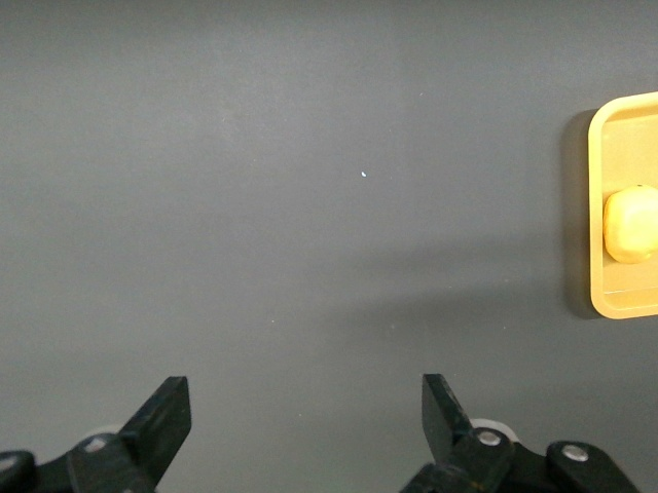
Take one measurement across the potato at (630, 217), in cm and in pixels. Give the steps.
Real span ≈ 8.7 cm
Edges: (630, 187), (630, 263)
Span in pixels = 263 - 187 = 76 px
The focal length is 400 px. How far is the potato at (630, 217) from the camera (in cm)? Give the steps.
Distance = focal length × real span / span in pixels = 400 × 8.7 / 76 = 45.8 cm
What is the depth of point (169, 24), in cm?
45.5
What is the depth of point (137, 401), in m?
0.56
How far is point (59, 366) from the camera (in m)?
0.55
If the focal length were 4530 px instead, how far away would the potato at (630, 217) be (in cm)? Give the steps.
Distance = focal length × real span / span in pixels = 4530 × 8.7 / 76 = 518.6 cm
